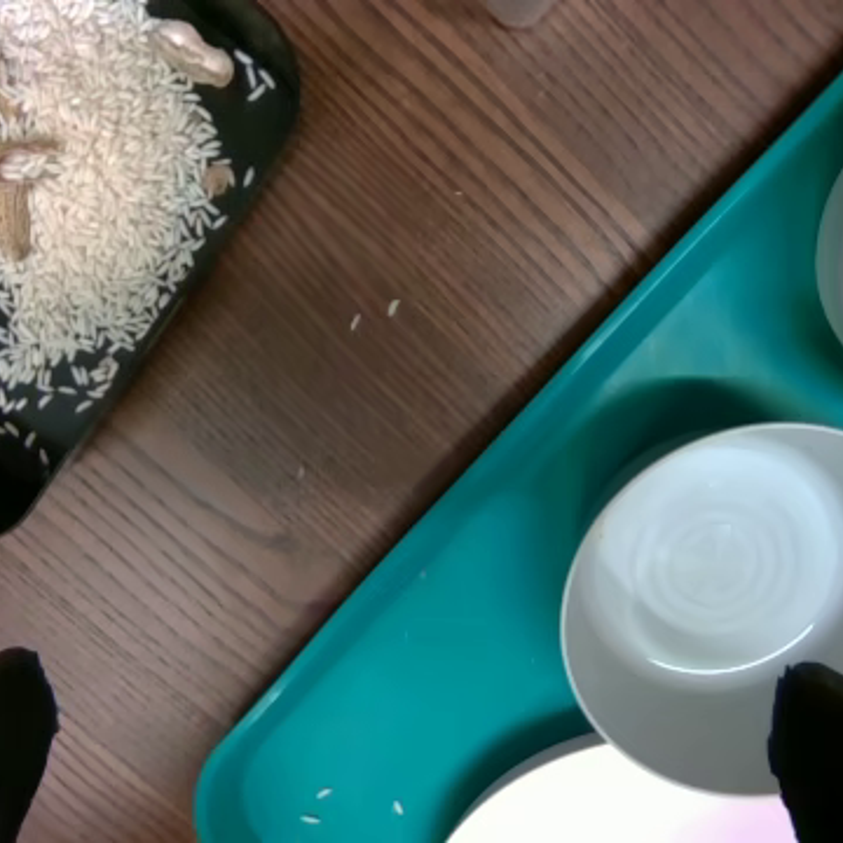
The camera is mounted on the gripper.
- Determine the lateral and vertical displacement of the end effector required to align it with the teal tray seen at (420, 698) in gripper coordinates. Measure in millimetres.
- The gripper should go 2 millimetres right and 146 millimetres down.
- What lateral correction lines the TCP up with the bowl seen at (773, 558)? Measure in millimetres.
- About 125 millimetres right, I think.
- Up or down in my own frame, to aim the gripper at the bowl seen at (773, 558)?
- To aim directly at the bowl seen at (773, 558), the end effector must shift, in its own frame, down.
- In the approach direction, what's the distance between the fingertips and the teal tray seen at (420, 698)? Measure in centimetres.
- Still 14.0 centimetres.
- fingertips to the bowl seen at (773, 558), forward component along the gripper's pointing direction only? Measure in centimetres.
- I'd say 14.5 centimetres.
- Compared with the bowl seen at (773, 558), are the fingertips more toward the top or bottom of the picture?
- The fingertips are closer to the bottom edge than the bowl seen at (773, 558).
